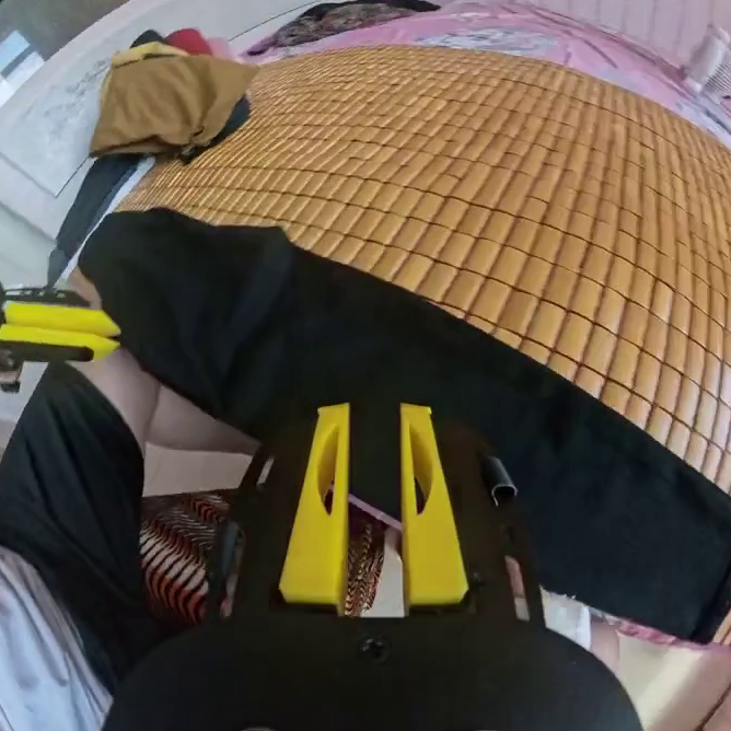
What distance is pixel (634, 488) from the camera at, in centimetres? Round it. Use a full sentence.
Pixel (634, 488) sits 17 centimetres from the camera.
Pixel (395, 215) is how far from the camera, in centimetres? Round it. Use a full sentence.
The depth of pixel (395, 215) is 31 centimetres.
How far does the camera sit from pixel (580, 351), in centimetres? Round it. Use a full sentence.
The z-distance from the camera to pixel (580, 351) is 22 centimetres.
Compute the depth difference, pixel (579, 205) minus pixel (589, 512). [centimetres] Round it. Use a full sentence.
Pixel (579, 205) is farther from the camera than pixel (589, 512) by 9 centimetres.
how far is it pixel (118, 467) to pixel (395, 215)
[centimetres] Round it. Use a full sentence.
Pixel (395, 215) lies at a distance from pixel (118, 467) of about 42 centimetres.
